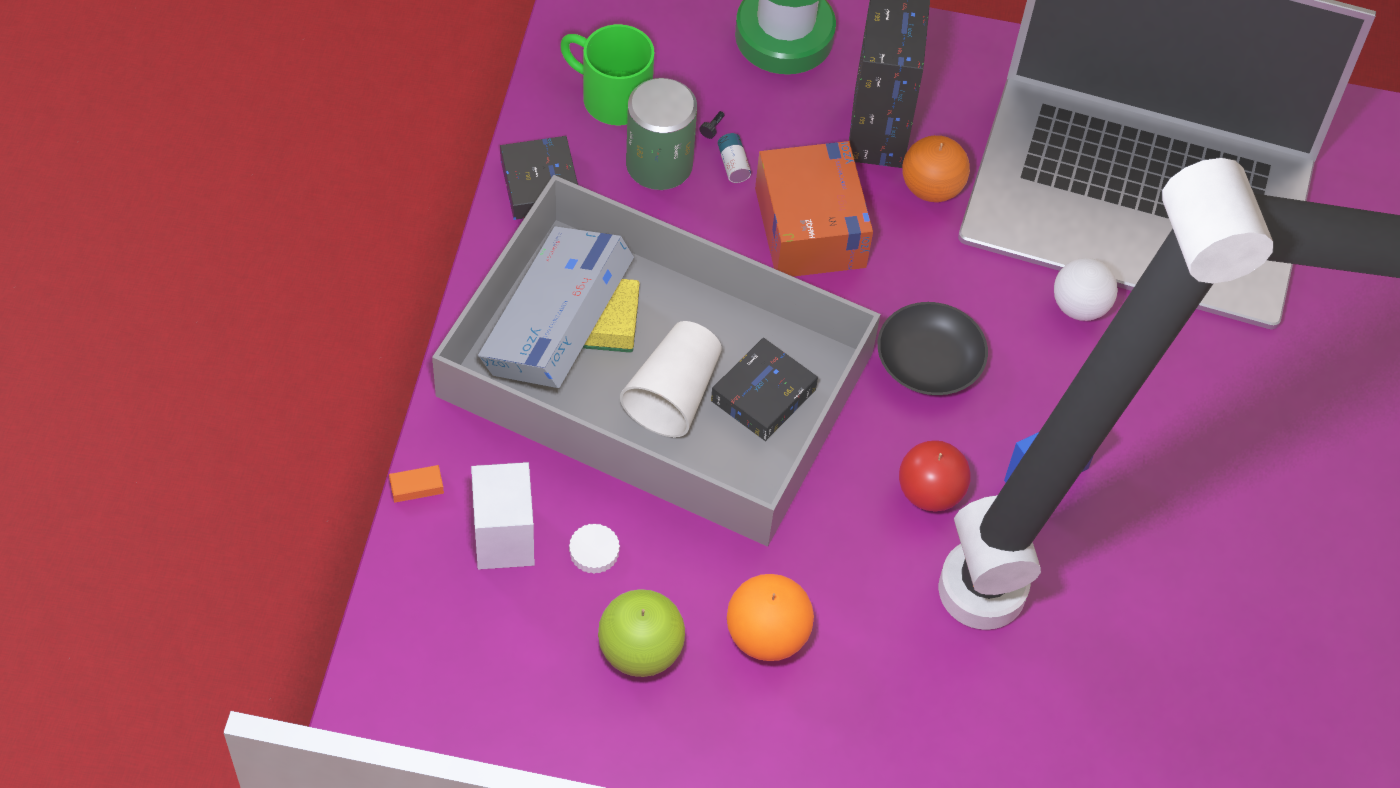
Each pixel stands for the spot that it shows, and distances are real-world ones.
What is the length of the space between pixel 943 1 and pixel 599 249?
4.596 ft

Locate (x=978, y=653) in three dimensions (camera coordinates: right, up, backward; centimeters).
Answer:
(27.3, -25.4, -227.7)

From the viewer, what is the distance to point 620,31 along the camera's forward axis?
2.578 metres

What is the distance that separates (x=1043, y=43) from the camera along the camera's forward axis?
8.513 ft

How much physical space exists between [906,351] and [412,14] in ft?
4.548

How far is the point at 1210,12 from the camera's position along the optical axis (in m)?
2.496

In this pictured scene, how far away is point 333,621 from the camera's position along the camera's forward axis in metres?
3.007

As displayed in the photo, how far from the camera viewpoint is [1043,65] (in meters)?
2.618

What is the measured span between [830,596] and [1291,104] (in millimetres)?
778

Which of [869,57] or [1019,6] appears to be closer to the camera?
[869,57]

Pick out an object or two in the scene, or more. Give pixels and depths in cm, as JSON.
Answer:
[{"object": "cap", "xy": [594, 548], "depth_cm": 230.4}]

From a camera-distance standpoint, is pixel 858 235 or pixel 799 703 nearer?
pixel 799 703

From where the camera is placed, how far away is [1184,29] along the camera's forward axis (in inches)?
99.33

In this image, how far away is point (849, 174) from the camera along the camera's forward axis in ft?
8.180

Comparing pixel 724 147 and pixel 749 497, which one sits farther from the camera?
pixel 724 147

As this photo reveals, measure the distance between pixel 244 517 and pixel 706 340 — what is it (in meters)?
0.959

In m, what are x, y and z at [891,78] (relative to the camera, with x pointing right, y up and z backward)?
(0.203, 0.334, -2.460)

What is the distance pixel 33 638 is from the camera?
9.756 feet
